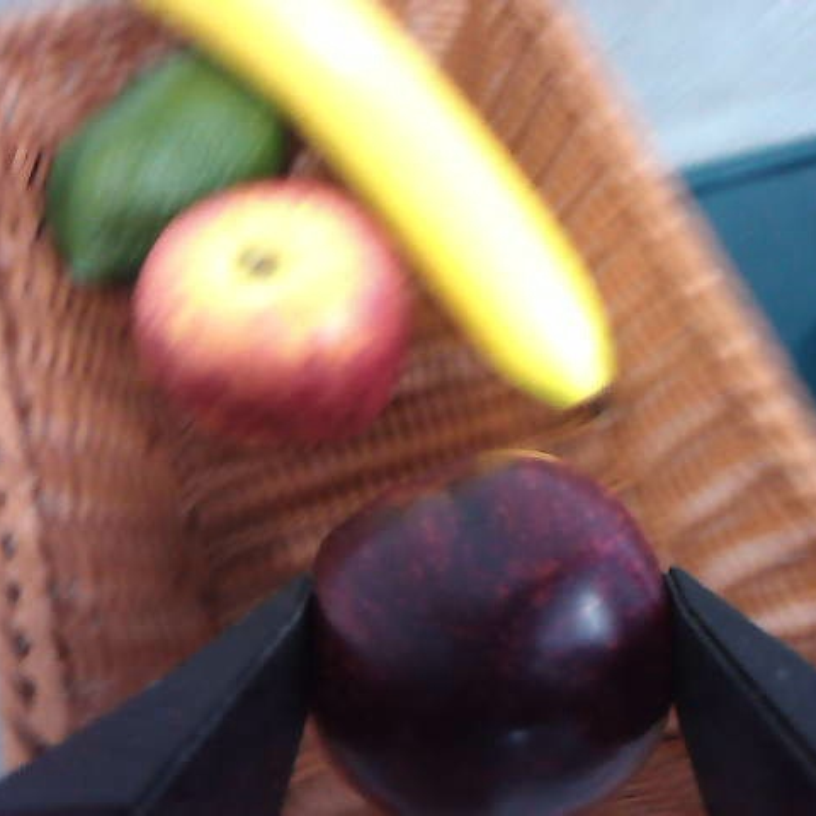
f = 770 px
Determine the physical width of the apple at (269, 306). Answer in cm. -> Looks like 6.8 cm.
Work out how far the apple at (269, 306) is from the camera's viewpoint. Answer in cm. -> It's 18.2 cm away.
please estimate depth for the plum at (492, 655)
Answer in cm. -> That's 9.3 cm.
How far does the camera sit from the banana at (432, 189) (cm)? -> Roughly 22.2 cm from the viewpoint.
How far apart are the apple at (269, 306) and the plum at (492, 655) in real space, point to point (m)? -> It's about 0.116 m.
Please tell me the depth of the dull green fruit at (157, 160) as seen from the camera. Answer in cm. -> I'd say 21.4 cm.
